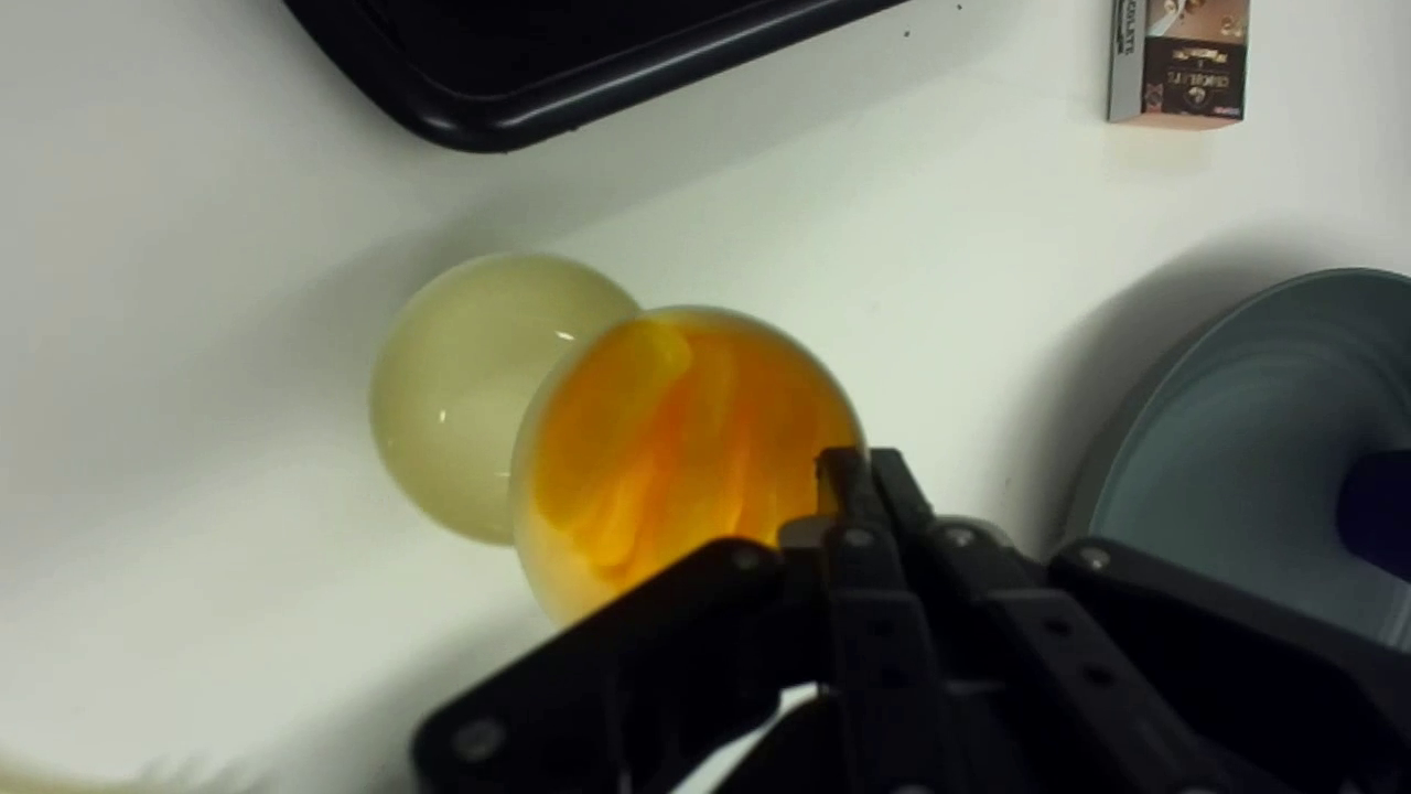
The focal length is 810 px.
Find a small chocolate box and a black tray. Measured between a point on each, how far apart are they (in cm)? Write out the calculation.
Small chocolate box: at (1196, 66), depth ≈ 30.4 cm
Black tray: at (617, 72), depth ≈ 22.4 cm
Offset in the image plane ≈ 21.1 cm
Depth offset = 30.4 − 22.4 = 8.0 cm
Total distance = √(offset in the image plane² + depth offset²) = √(21.1² + 8.0²) = 22.6 cm
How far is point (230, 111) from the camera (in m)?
0.23
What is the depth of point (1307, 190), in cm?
35.5
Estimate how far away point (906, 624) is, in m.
0.10
